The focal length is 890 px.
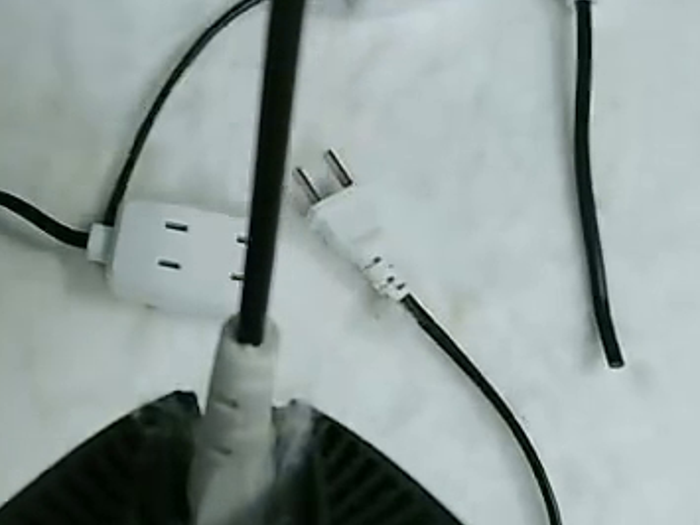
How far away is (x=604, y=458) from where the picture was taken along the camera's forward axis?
0.938ft

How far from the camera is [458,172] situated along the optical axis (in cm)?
30.8

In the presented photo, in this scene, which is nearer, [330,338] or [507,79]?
[330,338]

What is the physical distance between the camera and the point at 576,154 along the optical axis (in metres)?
0.31

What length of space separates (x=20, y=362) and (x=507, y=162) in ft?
0.57

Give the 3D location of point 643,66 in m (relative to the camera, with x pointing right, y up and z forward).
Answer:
(0.104, 0.070, 0.333)

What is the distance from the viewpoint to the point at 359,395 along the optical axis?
0.28 meters

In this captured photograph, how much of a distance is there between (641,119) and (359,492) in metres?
0.25

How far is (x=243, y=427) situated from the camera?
0.12 m

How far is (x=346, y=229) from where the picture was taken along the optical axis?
0.28 m

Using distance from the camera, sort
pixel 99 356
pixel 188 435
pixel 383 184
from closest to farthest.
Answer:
1. pixel 188 435
2. pixel 99 356
3. pixel 383 184

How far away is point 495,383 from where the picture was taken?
0.29 metres

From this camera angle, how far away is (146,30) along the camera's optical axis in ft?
1.00

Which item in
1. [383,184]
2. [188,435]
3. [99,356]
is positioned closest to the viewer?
[188,435]

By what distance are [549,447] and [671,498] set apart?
1.62 inches

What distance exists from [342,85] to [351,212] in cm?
5.2

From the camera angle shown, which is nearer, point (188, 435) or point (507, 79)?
point (188, 435)

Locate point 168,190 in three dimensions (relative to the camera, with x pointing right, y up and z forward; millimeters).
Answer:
(-59, 24, 288)

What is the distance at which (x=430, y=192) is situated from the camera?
30.3 cm

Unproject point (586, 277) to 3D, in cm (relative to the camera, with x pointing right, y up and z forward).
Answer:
(7.8, -0.5, 30.4)

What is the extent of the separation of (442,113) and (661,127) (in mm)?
78

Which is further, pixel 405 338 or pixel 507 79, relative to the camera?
pixel 507 79

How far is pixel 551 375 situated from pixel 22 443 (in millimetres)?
166
